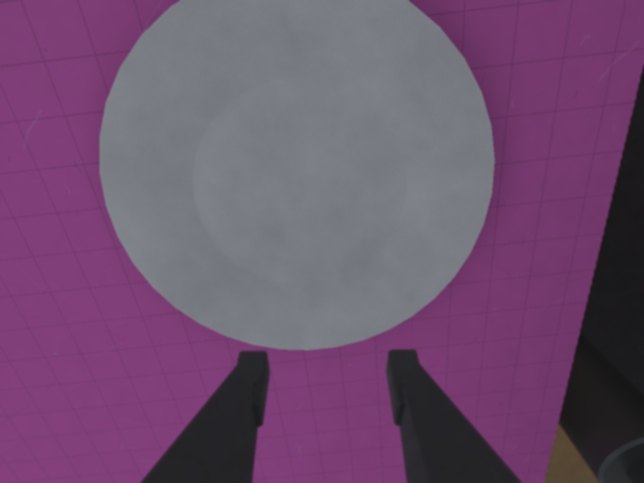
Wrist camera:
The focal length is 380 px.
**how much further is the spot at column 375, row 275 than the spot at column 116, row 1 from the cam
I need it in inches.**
2.8in behind.

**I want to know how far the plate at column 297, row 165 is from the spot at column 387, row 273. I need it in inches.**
Around 4.0in.

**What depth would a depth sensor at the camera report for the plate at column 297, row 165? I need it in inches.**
Roughly 9.6in from the viewpoint.

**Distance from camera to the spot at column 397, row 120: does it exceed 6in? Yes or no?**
Yes.

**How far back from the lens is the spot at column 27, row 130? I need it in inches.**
Its depth is about 9.2in.

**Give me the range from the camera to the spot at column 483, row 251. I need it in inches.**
10.9in, roughly.

